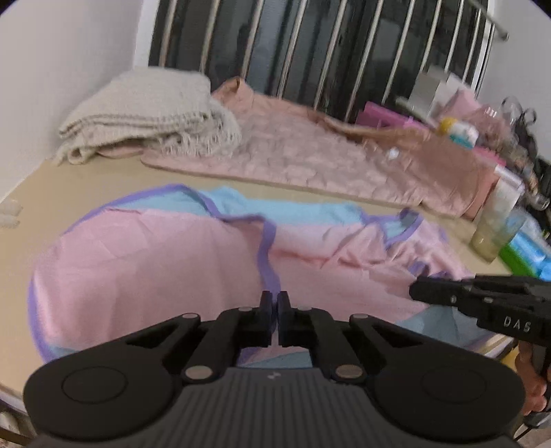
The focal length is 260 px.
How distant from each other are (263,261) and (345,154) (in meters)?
0.443

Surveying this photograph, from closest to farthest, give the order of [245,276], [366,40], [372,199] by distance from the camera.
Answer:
[245,276], [372,199], [366,40]

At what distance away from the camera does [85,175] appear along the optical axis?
305 millimetres

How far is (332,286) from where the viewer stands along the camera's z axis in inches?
8.98

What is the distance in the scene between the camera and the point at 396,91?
821mm

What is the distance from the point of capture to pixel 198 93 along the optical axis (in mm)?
413

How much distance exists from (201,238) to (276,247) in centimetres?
7.7

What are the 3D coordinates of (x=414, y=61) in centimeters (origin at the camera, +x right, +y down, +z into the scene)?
(55.8, -69.5, 74.6)

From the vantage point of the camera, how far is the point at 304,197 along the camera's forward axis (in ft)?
1.228

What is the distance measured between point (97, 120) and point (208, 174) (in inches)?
8.99

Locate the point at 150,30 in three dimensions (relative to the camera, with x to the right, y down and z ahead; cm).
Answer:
(-43.3, -70.9, 60.1)

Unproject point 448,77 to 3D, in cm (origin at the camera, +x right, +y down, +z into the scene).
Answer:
(60.9, -55.5, 62.3)

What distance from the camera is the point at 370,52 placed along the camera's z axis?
27.74 inches

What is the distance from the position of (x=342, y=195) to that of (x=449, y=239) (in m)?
0.211

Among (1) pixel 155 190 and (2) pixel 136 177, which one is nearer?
(1) pixel 155 190

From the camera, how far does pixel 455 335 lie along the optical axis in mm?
200

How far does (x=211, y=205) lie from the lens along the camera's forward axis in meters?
0.288

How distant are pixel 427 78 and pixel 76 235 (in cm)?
108.1

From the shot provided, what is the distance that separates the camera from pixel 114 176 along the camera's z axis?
31.9cm

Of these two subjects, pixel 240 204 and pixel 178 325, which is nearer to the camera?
pixel 178 325

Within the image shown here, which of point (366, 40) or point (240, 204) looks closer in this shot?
point (240, 204)

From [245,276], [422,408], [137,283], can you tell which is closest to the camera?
[422,408]

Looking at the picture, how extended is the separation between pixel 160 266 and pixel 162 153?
24.2 centimetres
